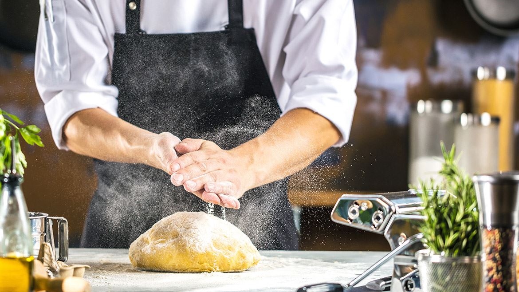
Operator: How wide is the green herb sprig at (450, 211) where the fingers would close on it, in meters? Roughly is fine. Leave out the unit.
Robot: 0.08
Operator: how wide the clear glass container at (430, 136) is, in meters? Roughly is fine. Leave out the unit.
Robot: 0.10
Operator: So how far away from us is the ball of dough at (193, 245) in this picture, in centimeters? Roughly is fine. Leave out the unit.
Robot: 148
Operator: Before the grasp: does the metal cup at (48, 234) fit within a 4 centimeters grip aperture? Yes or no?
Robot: No
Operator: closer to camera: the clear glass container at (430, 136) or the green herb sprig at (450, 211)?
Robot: green herb sprig
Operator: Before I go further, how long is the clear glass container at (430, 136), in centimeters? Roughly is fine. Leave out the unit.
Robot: 19
